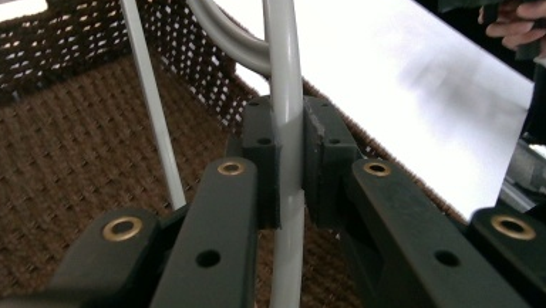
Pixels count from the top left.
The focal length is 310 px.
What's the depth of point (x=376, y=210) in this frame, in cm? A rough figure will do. 7 centimetres
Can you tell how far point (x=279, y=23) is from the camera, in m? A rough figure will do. 0.09 metres
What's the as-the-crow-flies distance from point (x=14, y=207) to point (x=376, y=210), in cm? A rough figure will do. 28 centimetres
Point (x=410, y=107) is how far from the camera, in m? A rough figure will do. 0.45 metres
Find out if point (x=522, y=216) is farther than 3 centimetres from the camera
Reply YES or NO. YES
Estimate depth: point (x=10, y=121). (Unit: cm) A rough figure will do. 27 centimetres
